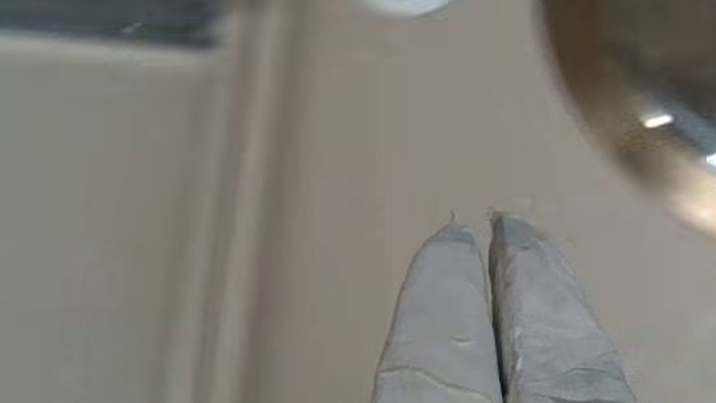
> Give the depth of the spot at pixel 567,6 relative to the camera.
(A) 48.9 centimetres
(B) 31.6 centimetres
A
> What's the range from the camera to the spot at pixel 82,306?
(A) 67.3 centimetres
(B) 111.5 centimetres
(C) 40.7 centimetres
C
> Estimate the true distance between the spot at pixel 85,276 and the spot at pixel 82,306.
1.5 centimetres
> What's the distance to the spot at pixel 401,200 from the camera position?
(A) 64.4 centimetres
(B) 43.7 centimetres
B
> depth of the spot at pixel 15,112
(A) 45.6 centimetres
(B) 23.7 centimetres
A
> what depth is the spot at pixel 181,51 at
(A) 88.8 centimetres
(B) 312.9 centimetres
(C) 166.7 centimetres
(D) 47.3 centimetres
D
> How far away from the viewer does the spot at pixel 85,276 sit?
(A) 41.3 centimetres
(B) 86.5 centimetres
A
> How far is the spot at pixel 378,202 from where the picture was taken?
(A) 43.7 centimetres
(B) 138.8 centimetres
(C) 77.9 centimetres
A
